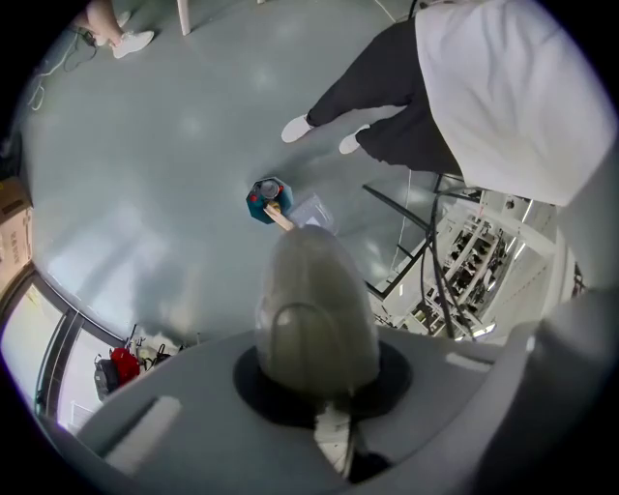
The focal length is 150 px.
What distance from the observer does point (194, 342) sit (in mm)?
1229

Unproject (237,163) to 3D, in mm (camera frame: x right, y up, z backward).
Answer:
(-414, 464, -693)

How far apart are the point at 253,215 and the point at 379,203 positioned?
1.13 meters

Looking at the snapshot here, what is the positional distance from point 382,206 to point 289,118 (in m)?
1.08

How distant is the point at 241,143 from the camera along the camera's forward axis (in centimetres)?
64.5

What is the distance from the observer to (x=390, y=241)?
1.66 meters

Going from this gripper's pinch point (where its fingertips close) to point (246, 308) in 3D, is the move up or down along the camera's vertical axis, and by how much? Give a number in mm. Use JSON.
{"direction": "down", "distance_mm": 536}

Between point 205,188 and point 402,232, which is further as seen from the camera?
point 402,232

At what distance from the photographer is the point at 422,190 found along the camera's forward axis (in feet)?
4.81

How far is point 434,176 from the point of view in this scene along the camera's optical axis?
145.7cm

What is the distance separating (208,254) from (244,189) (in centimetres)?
50.6

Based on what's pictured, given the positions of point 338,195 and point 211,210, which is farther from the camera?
point 338,195

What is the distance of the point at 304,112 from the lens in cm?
67.4

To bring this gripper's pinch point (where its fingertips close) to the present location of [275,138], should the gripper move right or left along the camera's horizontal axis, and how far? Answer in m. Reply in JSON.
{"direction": "left", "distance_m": 0.218}

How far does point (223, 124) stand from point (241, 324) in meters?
1.69

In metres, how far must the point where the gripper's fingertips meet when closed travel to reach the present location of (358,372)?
0.06

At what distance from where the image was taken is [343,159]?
924 mm

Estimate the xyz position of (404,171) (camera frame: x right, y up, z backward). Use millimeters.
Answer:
(918, 757, -1217)

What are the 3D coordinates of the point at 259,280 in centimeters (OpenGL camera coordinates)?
(-44.0, -28.0, -116.6)

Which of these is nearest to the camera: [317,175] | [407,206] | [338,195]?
[317,175]

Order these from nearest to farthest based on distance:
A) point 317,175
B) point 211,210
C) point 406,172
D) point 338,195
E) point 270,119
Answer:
point 270,119 < point 211,210 < point 317,175 < point 338,195 < point 406,172

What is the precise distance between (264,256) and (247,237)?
8.17 inches

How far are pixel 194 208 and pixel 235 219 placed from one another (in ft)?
0.84

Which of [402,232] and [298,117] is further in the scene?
[402,232]

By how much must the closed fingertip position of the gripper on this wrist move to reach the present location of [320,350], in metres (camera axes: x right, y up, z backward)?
(-0.004, 0.007, 0.052)

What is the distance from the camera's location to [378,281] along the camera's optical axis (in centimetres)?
206.7

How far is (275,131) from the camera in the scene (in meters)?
0.68
